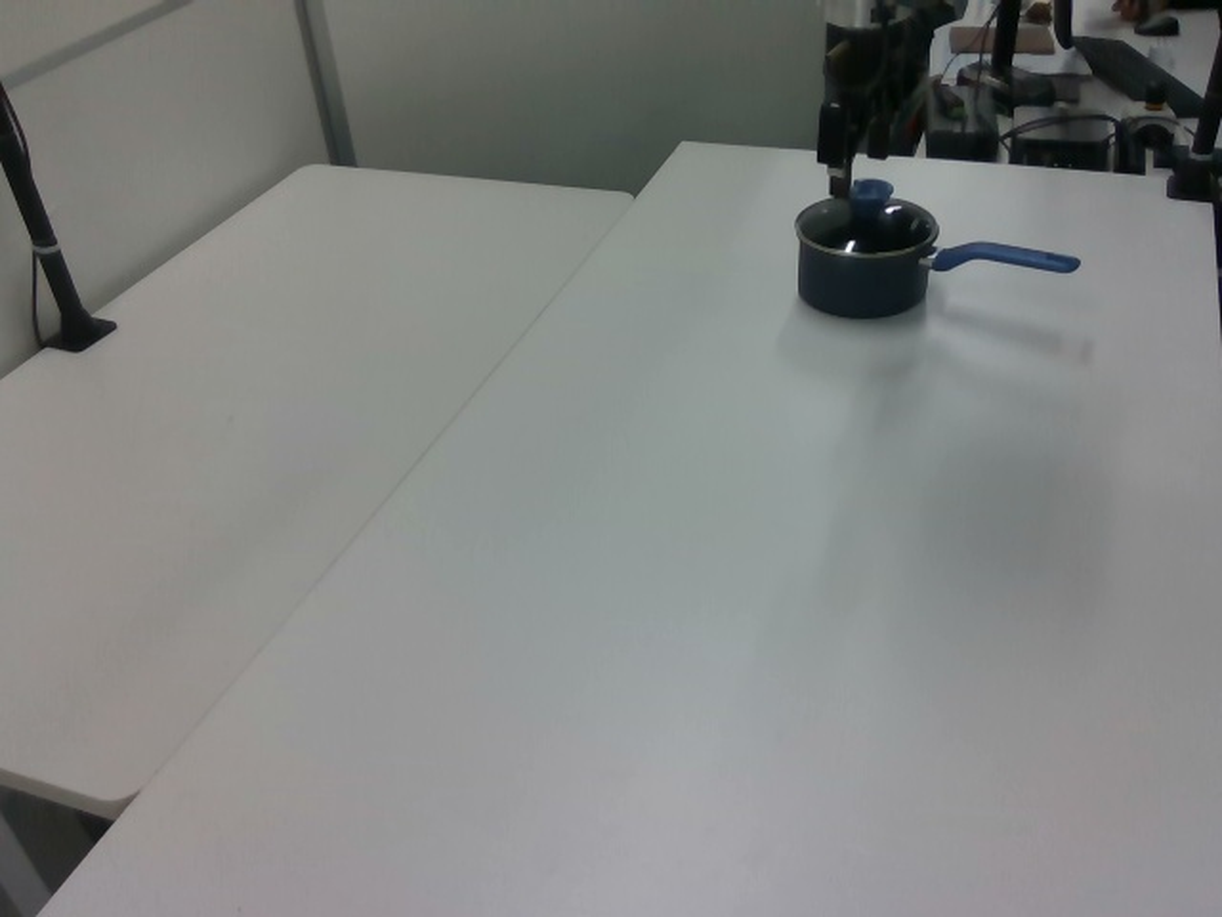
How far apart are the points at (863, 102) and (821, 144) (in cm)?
6.0
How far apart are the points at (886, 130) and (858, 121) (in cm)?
8.3
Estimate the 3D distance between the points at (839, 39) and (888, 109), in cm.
11.5
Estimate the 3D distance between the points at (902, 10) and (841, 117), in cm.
10.7
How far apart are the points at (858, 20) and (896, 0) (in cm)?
3.7
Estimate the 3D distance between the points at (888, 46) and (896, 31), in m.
0.016
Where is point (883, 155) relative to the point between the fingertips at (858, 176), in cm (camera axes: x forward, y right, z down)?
2.0, 3.1, -2.7
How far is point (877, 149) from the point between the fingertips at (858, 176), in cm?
4.6
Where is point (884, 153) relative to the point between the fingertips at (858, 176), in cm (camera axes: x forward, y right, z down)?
1.7, 3.2, -2.8
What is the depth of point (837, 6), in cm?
107.9
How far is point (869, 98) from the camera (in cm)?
114.4
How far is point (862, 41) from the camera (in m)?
1.091
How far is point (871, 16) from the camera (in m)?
1.069
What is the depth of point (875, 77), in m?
1.113
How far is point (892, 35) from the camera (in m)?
1.092
